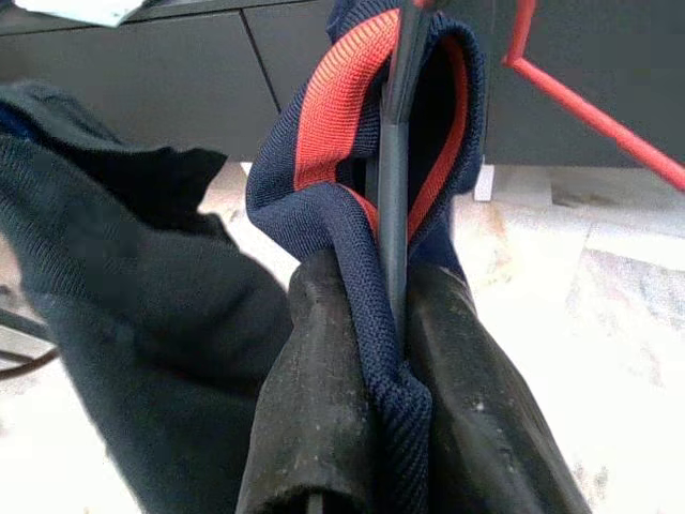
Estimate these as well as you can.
Please report the distance between the lens and the red-lined collar at pixel column 354, row 139. roughly 9.1 centimetres
Please compute the straight-line distance between point column 9, row 354 and the red-lined collar at pixel column 354, row 139. roughly 105.5 centimetres
Estimate the distance that separates point column 543, row 266 and point column 485, row 243. roughly 12.7 centimetres
